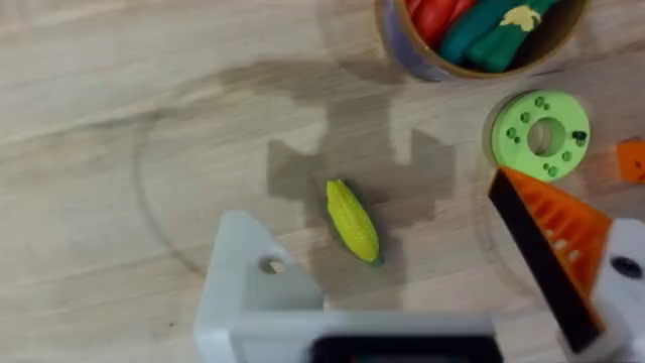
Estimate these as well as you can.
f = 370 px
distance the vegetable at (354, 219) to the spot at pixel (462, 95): 0.17 m
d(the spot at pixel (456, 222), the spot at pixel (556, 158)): 0.11 m
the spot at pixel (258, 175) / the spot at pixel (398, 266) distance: 0.17 m
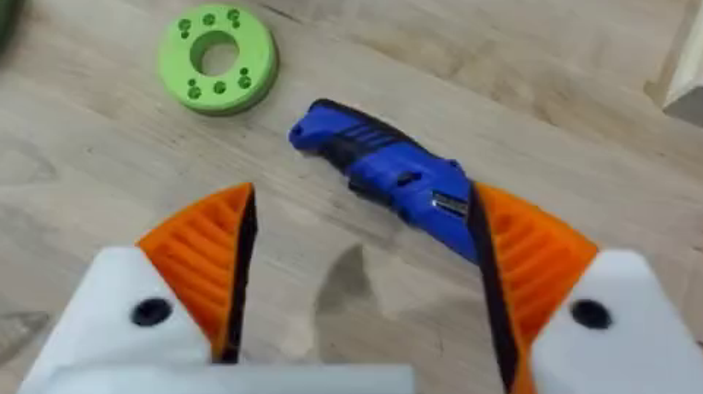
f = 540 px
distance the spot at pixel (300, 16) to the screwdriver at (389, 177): 0.16 m
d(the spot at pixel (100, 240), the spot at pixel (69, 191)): 0.05 m
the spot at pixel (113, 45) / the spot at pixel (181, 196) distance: 0.14 m
